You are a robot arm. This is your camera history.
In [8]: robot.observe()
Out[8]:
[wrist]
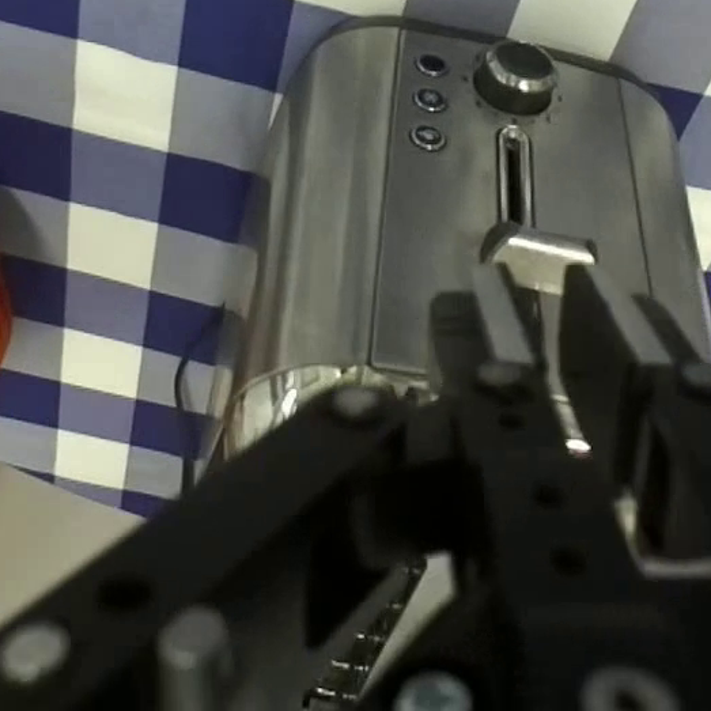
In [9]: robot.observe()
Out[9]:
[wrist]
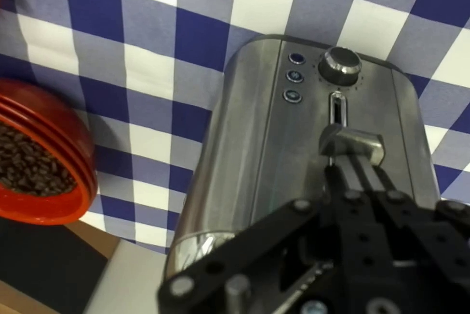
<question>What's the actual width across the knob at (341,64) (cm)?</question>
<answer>Around 2.7 cm, I'd say.</answer>
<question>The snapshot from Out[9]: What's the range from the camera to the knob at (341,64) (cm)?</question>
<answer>I'd estimate 22.6 cm.</answer>
